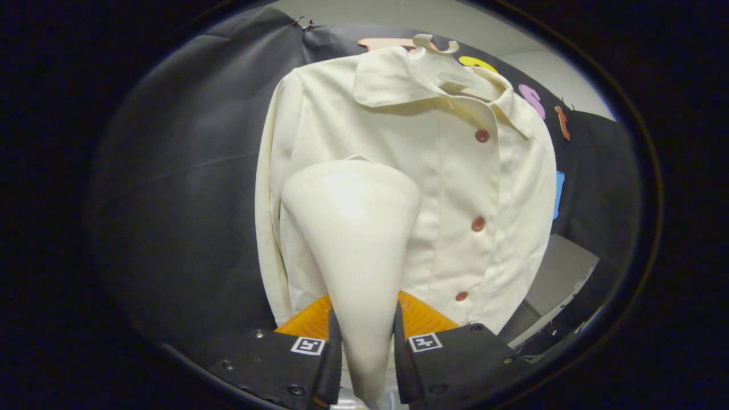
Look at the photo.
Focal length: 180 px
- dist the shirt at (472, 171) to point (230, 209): 35cm
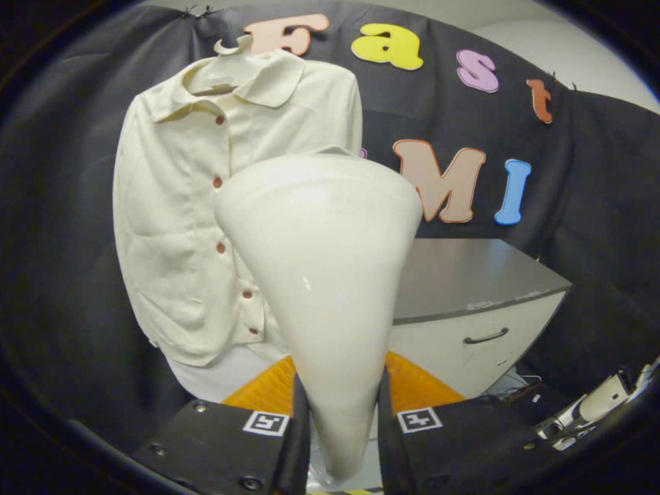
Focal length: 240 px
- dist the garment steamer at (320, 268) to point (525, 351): 66cm
